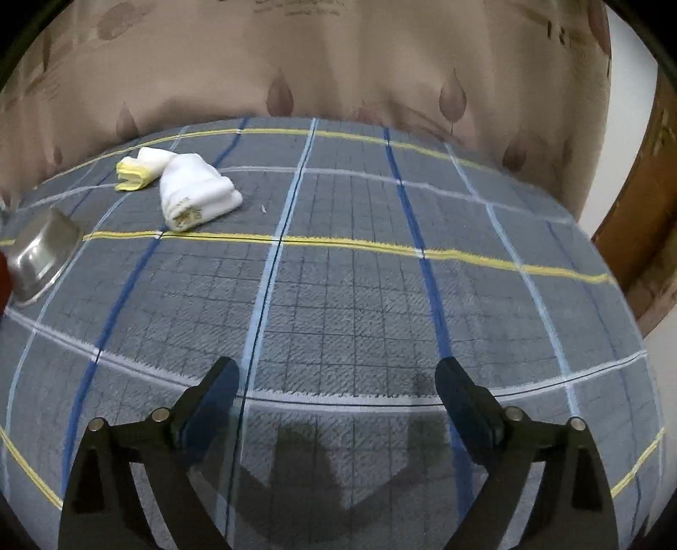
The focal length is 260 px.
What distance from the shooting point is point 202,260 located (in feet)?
0.530

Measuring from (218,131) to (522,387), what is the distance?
0.443m

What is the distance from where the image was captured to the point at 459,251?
19.2 centimetres

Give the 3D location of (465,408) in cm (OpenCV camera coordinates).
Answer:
(4.4, 4.2, 7.4)

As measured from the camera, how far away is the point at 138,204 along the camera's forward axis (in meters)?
0.203

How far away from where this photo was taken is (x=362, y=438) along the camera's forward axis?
3.99 inches

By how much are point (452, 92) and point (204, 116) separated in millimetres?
389

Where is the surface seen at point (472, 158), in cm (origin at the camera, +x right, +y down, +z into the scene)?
(21.9, -20.9, 34.5)

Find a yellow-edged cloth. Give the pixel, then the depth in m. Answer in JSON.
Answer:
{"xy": [136, 171], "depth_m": 0.207}

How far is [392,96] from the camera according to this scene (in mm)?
308

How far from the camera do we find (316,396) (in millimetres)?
114

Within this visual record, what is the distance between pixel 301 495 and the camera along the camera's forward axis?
0.082m

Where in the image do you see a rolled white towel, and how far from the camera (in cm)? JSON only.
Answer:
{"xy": [199, 195], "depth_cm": 16.8}

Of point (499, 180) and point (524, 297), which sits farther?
point (499, 180)

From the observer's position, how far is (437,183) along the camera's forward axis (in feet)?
0.872

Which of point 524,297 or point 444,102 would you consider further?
point 444,102

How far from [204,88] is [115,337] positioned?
1.230 feet

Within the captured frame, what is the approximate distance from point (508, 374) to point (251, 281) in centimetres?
16.8
